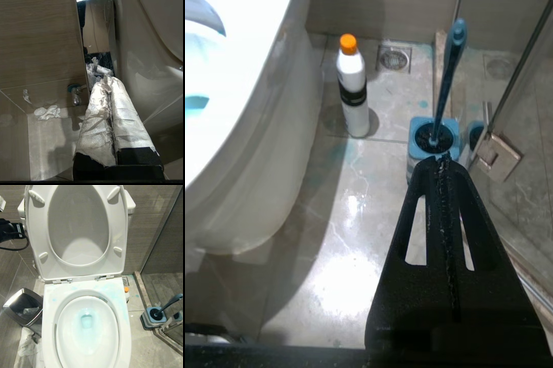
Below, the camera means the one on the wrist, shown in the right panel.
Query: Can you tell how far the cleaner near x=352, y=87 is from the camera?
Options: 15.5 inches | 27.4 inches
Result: 27.4 inches
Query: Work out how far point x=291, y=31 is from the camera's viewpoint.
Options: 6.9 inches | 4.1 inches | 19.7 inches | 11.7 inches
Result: 19.7 inches
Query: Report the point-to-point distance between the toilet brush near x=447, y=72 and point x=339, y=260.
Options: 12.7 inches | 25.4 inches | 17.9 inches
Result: 17.9 inches
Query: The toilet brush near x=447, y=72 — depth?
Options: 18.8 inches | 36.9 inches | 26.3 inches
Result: 18.8 inches
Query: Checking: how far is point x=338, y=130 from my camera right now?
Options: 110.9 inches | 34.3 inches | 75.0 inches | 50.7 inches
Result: 34.3 inches
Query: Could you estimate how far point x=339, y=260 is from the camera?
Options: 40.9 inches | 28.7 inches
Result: 28.7 inches
